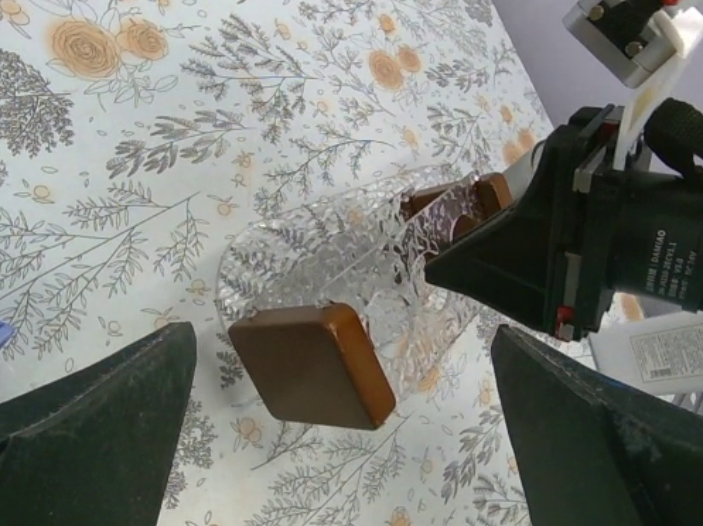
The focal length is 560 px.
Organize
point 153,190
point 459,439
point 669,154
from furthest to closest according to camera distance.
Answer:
1. point 459,439
2. point 153,190
3. point 669,154

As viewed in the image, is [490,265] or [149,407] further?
[490,265]

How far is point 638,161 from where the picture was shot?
0.796 ft

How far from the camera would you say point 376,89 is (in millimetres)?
493

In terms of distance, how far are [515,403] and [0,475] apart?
0.104m

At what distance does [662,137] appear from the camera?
218 mm

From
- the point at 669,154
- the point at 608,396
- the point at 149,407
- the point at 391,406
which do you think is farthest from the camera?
the point at 391,406

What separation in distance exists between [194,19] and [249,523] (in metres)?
0.338

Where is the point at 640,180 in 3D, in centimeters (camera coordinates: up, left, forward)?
(3.5, -12.4, 23.7)

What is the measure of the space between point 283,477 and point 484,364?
21.4 cm

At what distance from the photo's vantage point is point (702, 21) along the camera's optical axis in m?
0.215

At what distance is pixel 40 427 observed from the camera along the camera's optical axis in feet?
0.255

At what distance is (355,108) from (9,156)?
266mm

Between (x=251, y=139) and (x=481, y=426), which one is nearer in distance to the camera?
(x=251, y=139)

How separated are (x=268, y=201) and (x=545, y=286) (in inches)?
7.89

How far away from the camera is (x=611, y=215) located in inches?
8.77

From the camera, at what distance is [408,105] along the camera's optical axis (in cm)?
51.2

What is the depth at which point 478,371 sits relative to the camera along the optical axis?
0.470 meters

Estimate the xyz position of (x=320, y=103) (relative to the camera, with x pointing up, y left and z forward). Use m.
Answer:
(0.127, 0.025, 0.446)

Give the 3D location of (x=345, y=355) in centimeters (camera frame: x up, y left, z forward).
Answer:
(-4.0, 0.2, 24.0)

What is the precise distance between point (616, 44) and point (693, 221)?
0.077m

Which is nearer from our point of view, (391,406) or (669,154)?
(669,154)

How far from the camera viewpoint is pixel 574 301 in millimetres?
256
